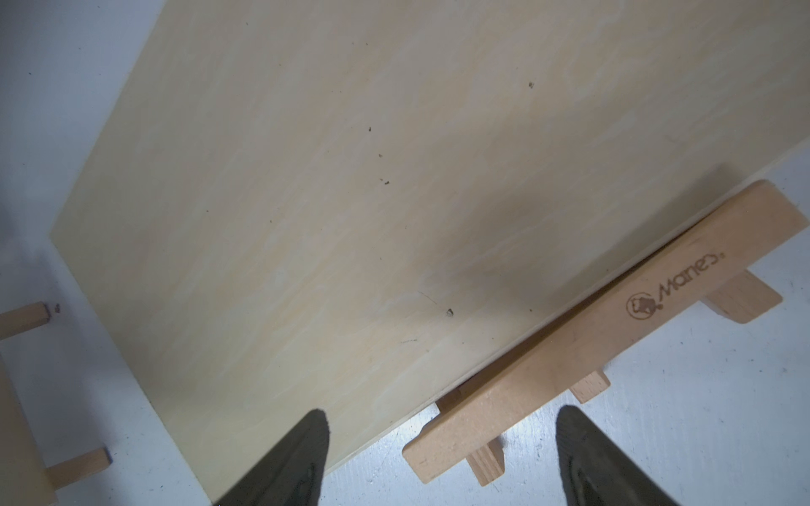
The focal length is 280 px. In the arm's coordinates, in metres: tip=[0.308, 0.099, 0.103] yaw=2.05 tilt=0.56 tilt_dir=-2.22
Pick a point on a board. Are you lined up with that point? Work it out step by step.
Board: pixel (367, 181)
Spot straight below the gripper: (457, 362)
Gap right in the image ≈ -0.053 m
Gap up in the image ≈ 0.097 m
Image right, in the arm's axes = (cos(yaw), sin(yaw)) = (cos(2.05), sin(2.05)) = (-0.461, 0.887)
Image up, in the arm's axes = (-sin(yaw), cos(yaw)) = (-0.887, -0.461)
Move = gap right × image right + gap up × image up = -0.053 × (-0.461, 0.887) + 0.097 × (-0.887, -0.461) = (-0.062, -0.092) m
New position = tip + move = (0.308, 0.099) + (-0.062, -0.092) = (0.246, 0.007) m
Length of the move = √((-0.062)² + (-0.092)²) = 0.111 m
Lined up (within 0.02 m)? 0.111 ≥ 0.02, so no
